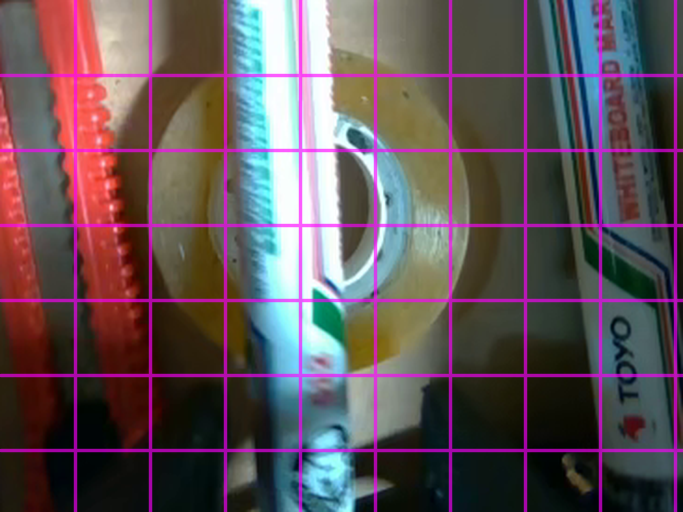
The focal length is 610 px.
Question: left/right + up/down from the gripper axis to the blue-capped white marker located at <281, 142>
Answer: left by 0.3cm, up by 4.4cm

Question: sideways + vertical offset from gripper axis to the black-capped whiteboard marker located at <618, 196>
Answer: right by 5.2cm, up by 2.8cm

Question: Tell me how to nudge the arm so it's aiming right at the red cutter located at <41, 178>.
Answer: left by 4.8cm, up by 2.8cm

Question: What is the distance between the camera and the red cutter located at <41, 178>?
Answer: 10.8cm

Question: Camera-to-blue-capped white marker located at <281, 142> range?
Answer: 7.9cm

